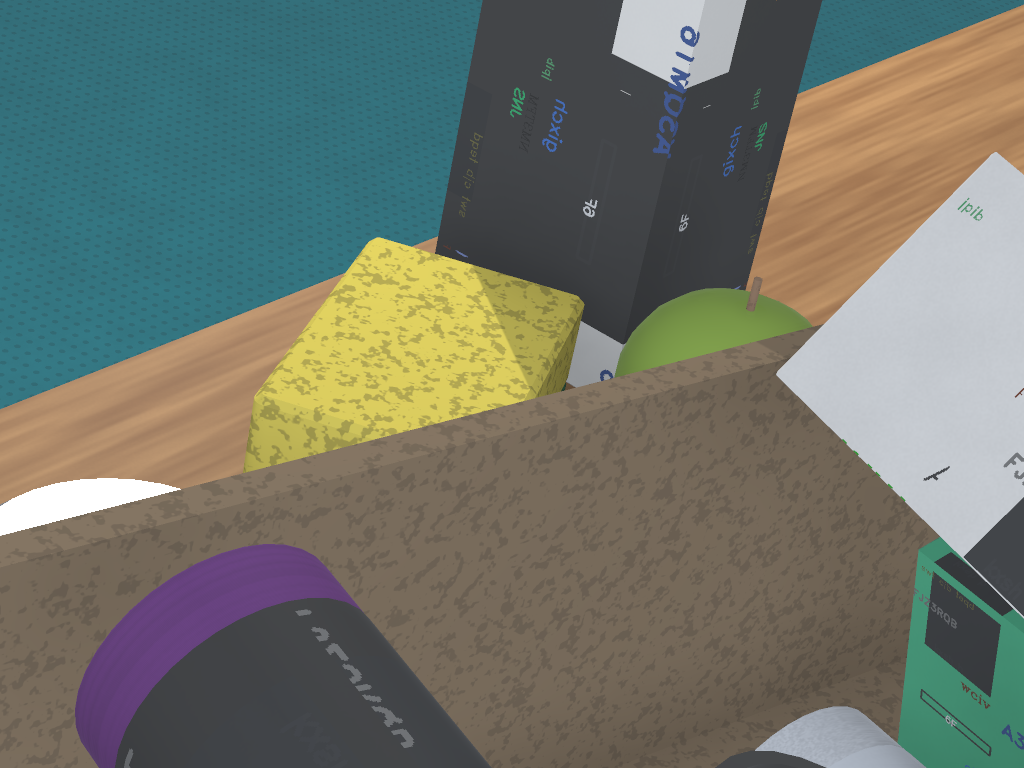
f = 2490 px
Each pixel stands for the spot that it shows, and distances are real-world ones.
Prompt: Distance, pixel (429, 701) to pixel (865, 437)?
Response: 133mm

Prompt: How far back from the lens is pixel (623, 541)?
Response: 577mm

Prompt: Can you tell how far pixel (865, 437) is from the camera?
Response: 518mm

